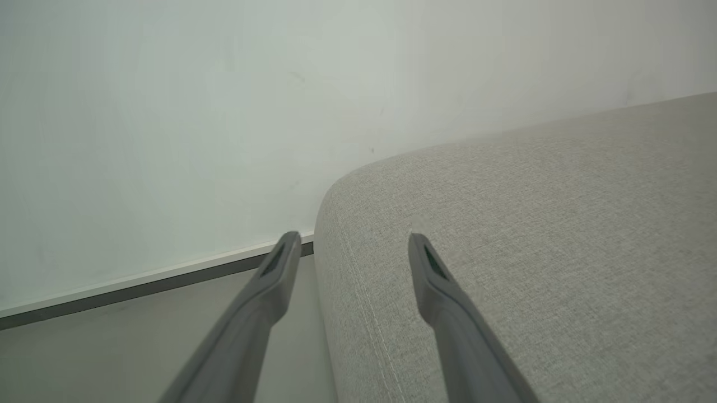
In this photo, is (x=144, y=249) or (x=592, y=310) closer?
(x=592, y=310)

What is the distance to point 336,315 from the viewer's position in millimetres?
247

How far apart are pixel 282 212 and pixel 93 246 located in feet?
1.351

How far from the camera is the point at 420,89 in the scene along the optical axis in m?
0.563

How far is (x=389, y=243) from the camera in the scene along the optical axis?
0.243 meters

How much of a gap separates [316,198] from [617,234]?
545 mm

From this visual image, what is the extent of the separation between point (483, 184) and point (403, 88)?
0.374 meters

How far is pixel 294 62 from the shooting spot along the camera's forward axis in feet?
1.580

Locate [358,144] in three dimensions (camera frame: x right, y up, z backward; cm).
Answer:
(0.0, 17.4, -59.8)

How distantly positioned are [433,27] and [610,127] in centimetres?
35.4

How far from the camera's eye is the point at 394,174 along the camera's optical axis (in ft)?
1.067

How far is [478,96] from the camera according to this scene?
60.3 cm

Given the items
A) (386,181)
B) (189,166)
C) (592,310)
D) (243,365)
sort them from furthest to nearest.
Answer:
(189,166), (386,181), (592,310), (243,365)

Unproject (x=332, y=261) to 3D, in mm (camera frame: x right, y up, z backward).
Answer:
(-27, -39, -286)

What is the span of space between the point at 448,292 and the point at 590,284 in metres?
0.149

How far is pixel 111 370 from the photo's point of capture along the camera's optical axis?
1.722 ft

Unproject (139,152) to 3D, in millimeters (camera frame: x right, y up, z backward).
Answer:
(-409, 134, -499)

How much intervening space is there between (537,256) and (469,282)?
0.169 ft

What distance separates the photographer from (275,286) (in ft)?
0.271

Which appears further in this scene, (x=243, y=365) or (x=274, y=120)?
(x=274, y=120)

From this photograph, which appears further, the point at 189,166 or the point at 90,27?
the point at 189,166

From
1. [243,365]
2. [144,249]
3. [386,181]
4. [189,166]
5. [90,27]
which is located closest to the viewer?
[243,365]

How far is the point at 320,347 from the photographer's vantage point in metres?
0.531
